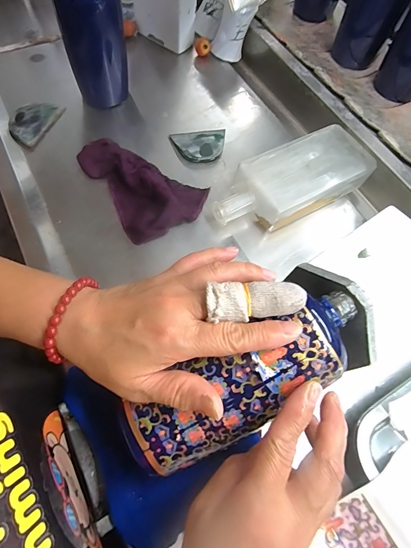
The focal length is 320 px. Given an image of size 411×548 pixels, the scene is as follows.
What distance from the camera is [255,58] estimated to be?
0.572 metres

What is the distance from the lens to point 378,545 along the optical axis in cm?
29.8

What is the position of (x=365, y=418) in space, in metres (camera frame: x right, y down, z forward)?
(0.153, 0.137, 0.330)

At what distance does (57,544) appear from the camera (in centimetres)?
22.6

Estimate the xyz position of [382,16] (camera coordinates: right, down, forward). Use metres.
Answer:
(0.267, -0.390, 0.465)

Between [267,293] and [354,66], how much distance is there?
0.527 meters

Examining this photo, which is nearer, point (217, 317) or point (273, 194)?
point (217, 317)

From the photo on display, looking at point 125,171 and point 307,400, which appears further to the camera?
point 125,171

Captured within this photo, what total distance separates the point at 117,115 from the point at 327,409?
1.552 ft

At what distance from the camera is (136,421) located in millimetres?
228

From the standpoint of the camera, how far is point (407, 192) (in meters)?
0.431

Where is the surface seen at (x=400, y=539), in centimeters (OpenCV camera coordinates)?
(16.1, 21.9, 29.8)

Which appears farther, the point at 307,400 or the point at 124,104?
the point at 124,104

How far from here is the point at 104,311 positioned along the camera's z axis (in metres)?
0.225

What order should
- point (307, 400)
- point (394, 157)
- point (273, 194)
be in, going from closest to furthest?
point (307, 400), point (273, 194), point (394, 157)

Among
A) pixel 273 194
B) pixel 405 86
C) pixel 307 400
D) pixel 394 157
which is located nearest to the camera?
pixel 307 400

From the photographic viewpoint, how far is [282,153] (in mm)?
415

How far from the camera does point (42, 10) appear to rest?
564 millimetres

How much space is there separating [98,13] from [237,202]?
300mm

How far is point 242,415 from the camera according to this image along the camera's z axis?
0.225m

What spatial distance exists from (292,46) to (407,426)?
0.579 metres

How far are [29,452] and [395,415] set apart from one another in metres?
0.326

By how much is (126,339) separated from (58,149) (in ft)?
1.179
